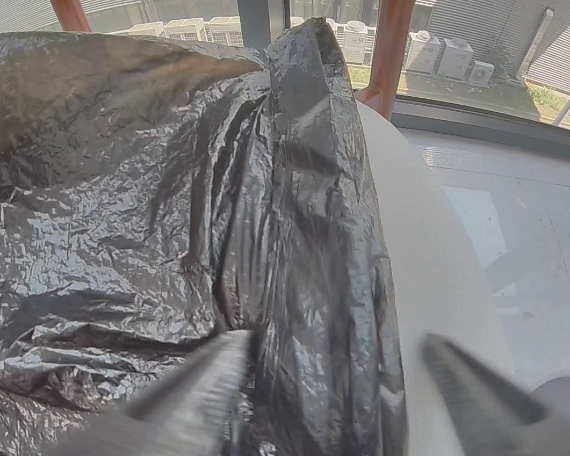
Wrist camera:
what is distance of pixel (500, 186) to the camera 61cm.
Report the depth difference of pixel (454, 174) with respect to pixel (407, 2). 49cm.
What's the distance from my viewpoint to pixel (439, 94)? 68cm.
What depth does the camera see pixel (253, 14) at? 46cm.
Estimate depth: pixel (168, 29). 64cm.
How far away from the viewer does pixel (131, 12) sit? 59cm.
